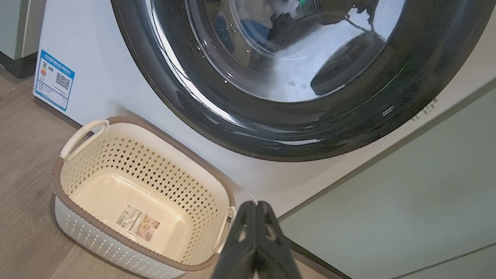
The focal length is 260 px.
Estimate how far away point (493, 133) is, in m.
0.407
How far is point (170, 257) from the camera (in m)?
0.538
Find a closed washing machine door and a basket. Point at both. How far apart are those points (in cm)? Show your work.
Closed washing machine door: pixel (194, 115), depth ≈ 44.3 cm
Basket: pixel (99, 244), depth ≈ 40.9 cm
Gap across the image ≈ 25.5 cm
Depth gap = 44.3 − 40.9 = 3.4 cm
Total distance = √(gap across the image² + depth gap²) = √(25.5² + 3.4²) = 25.7 cm
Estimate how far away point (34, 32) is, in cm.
43.2
